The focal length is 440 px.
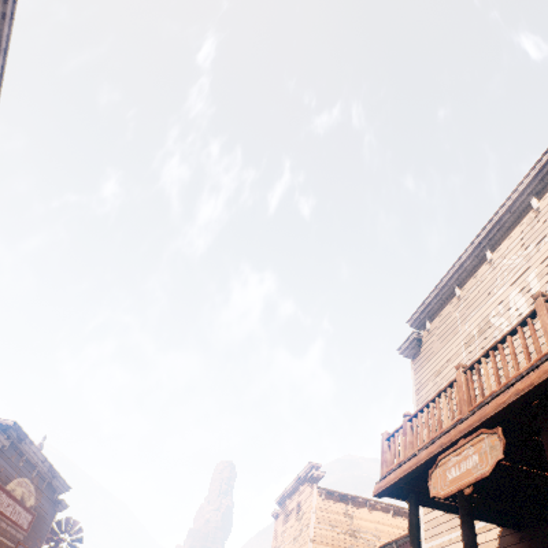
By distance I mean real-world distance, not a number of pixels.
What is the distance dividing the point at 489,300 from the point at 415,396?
4515 millimetres

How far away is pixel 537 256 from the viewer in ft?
36.0

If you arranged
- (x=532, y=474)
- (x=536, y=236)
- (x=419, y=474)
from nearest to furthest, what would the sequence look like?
(x=532, y=474) < (x=419, y=474) < (x=536, y=236)

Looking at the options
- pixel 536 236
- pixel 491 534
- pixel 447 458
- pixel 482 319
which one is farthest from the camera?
pixel 482 319

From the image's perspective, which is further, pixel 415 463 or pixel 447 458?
pixel 415 463

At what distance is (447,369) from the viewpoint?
13.5 metres

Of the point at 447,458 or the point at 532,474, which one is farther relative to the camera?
the point at 532,474

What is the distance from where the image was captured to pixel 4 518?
66.3 ft

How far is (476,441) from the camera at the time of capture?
230 inches

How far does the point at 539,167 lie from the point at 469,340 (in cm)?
505

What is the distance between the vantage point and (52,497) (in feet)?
80.5

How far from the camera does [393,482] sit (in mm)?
7733

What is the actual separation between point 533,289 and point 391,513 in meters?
21.1

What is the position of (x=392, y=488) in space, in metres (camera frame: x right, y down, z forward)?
(2.26, 4.09, 7.90)

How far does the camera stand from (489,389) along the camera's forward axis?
6.19m

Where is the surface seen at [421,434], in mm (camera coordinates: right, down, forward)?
(2705, 2967, 7680)

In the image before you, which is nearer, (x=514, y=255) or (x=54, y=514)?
(x=514, y=255)

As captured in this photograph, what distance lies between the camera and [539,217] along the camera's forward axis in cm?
1146

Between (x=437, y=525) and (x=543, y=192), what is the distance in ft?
30.9

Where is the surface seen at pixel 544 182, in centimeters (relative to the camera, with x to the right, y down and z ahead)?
(717, -234, 1160)

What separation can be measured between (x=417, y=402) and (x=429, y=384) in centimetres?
90

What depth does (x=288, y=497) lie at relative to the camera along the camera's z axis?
31522mm

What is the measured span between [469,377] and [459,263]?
8.29 meters
